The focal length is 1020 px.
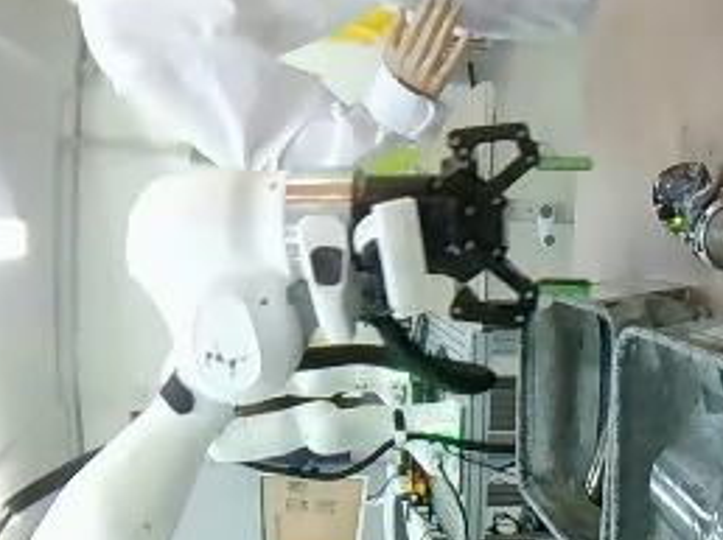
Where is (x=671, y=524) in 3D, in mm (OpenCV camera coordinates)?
(231, 191, 720)

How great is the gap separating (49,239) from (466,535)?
3435 mm

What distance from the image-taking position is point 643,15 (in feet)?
3.128

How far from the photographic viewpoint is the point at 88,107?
5.515m

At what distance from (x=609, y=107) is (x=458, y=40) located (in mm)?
199

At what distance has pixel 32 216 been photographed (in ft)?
16.023

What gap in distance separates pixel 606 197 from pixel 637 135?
11.0 cm

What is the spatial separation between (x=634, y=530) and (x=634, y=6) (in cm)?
53.3

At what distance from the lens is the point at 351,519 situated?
10.920ft

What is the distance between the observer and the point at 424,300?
664mm

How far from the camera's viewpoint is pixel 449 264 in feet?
2.283

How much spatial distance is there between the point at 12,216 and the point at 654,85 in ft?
13.547

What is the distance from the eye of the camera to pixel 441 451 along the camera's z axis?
2480 millimetres

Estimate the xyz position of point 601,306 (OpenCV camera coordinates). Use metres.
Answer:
(0.191, 0.028, 0.797)

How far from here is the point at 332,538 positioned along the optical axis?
10.916 feet

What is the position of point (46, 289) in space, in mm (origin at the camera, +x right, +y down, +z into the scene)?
(-1639, 66, 5121)

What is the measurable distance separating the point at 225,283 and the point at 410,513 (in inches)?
82.35

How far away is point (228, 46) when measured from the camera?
3.889 ft
